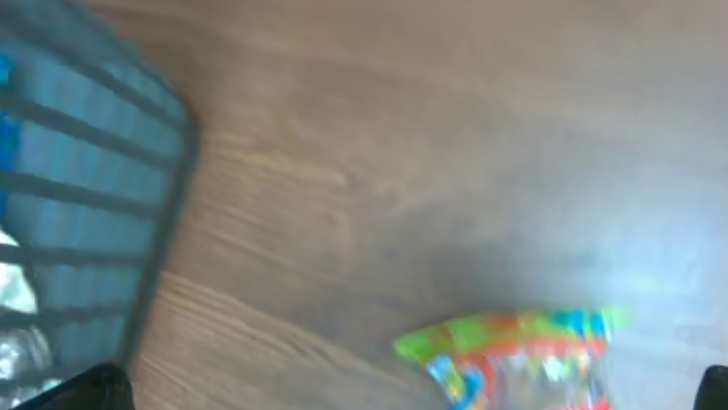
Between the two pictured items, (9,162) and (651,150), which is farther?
(651,150)

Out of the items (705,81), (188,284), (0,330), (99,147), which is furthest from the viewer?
(188,284)

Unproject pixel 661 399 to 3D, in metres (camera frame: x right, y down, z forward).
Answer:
(0.196, 0.128, 0.336)

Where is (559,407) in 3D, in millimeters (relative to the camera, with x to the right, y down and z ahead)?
(124, 128, 328)

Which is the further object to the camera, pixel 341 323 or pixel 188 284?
pixel 188 284

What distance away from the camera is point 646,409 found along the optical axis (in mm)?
337

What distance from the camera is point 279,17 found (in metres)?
0.46

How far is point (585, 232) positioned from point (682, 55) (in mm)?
148

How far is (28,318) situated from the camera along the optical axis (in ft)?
1.02

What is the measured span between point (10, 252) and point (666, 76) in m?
0.42

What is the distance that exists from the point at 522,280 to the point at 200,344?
0.25 meters

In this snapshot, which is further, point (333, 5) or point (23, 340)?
point (333, 5)

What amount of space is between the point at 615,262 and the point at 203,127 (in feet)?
1.12

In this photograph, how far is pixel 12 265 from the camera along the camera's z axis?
0.959 feet

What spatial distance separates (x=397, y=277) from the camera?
0.40 m

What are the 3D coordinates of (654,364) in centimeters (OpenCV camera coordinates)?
(19.4, 10.7, 34.0)

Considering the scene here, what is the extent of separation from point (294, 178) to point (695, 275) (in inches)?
11.81

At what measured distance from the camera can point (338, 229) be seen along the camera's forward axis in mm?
414

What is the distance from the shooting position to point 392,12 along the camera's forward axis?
1.421 ft

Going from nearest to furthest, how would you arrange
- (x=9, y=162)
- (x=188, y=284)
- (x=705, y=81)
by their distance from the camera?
(x=9, y=162)
(x=705, y=81)
(x=188, y=284)

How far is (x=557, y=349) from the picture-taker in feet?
1.03

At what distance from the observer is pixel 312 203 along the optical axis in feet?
1.39

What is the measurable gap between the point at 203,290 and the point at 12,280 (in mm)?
155
